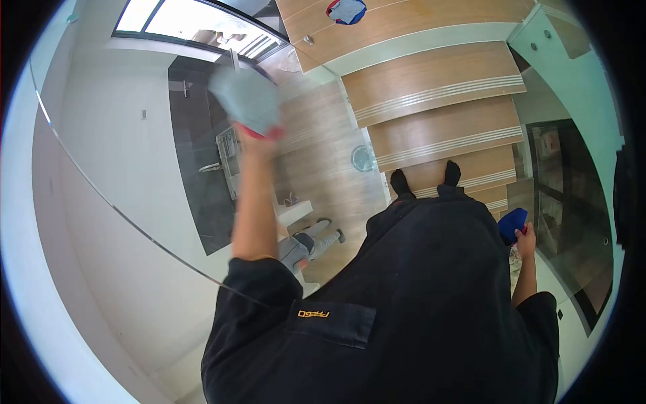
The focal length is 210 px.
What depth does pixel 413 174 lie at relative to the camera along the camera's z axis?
3.720ft

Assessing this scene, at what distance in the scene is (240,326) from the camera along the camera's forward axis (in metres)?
0.218

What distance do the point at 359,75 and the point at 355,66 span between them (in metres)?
0.056

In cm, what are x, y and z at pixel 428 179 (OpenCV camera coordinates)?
(67.3, -10.7, 109.0)

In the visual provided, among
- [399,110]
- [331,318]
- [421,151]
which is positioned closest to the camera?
[331,318]

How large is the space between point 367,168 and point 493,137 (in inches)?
58.54

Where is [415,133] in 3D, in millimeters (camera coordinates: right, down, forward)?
(512, -329, 923)

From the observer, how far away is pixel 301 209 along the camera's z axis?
8.537ft

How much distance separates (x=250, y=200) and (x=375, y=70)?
809 millimetres

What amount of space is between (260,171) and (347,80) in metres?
0.744

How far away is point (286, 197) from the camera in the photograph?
2837 millimetres

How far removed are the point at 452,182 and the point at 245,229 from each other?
117.7 centimetres

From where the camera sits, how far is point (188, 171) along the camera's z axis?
6.245ft

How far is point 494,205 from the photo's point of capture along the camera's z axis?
3.447 feet

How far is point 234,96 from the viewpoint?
0.309 metres

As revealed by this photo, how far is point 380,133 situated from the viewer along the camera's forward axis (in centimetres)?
100.1

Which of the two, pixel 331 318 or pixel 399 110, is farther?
pixel 399 110

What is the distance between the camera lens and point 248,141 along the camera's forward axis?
35.1 cm

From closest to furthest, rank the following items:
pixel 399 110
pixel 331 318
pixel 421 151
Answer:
1. pixel 331 318
2. pixel 399 110
3. pixel 421 151

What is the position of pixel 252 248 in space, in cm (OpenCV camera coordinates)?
(-10.9, 8.8, 34.5)

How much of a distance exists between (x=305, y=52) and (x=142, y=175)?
6.424 ft
